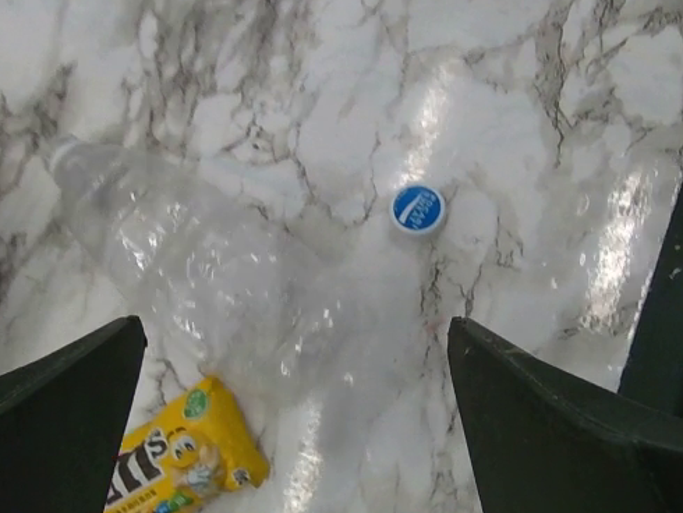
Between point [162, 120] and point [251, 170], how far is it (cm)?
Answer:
7.2 centimetres
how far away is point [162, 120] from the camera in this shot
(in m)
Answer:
0.342 metres
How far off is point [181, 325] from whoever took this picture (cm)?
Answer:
30.8 centimetres
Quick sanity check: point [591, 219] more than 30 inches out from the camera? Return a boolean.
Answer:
false
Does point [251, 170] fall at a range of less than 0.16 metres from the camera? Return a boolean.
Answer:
false
